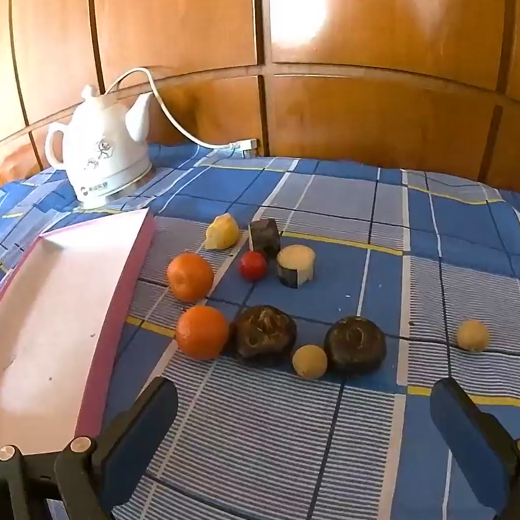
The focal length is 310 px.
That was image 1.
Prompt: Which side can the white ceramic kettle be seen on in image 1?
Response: left

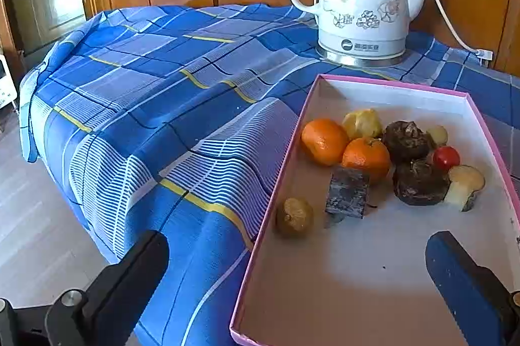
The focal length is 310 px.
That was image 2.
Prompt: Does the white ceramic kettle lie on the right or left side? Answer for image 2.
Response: right

